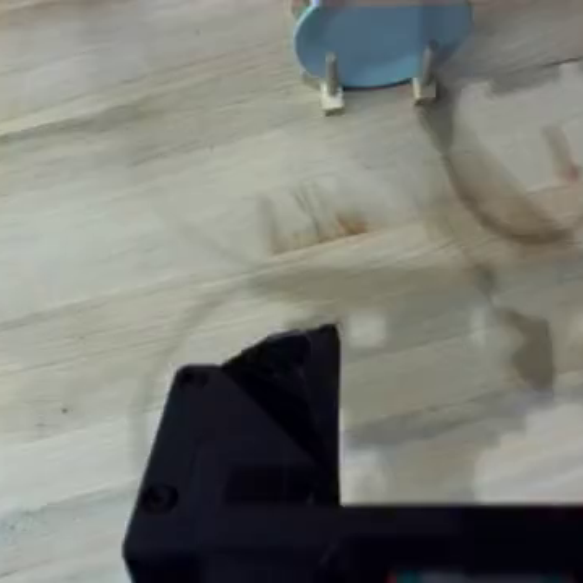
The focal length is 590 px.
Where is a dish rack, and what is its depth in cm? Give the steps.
Position in the image: (378, 81)
Endpoints: (297, 57), (446, 57)
Apparent size = 446 − 297 = 149 px
Actual size ≈ 10.4 cm
Distance = focal length × actual size / apparent size = 590 × 10.4 / 149 = 41.2 cm
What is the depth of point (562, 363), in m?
0.438
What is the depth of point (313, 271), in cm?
44.1
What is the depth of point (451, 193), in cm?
44.2
